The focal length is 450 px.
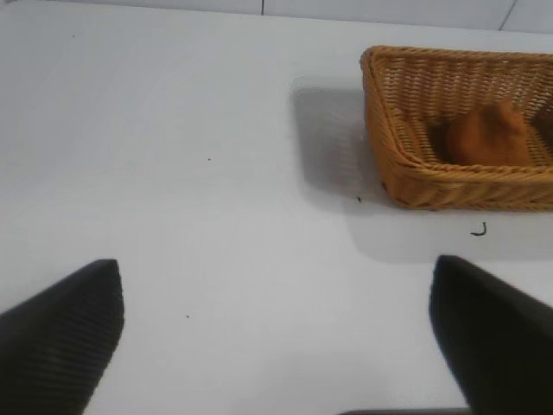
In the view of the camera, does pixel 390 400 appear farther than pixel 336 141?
No

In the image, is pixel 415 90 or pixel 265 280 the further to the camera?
pixel 415 90

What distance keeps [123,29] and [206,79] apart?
15.9 cm

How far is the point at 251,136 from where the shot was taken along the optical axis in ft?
1.723

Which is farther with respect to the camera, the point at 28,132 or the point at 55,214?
the point at 28,132

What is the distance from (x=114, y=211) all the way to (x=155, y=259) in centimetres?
7.2

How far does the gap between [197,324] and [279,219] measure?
134 millimetres

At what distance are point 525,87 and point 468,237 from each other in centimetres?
22.2

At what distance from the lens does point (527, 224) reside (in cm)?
47.7

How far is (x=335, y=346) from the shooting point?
15.07 inches

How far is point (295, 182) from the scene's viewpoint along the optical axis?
0.487 metres

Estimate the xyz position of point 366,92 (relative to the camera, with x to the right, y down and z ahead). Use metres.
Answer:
(0.093, -0.112, 0.478)

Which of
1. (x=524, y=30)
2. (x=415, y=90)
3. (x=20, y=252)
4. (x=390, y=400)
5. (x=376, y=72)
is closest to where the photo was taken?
(x=390, y=400)

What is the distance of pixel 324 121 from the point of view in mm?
553

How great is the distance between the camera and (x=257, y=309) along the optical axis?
39.5cm

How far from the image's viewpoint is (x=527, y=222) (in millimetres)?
479

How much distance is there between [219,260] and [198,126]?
184 millimetres

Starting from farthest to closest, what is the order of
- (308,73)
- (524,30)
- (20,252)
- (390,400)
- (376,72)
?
(524,30), (308,73), (376,72), (20,252), (390,400)

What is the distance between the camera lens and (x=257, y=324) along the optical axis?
1.270ft

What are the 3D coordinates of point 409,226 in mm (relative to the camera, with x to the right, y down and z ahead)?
(135, 31, 462)

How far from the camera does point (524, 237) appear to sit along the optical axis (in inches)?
18.43

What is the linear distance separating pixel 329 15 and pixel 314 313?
0.504 m

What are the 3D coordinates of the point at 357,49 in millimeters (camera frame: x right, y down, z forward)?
(113, -217, 653)
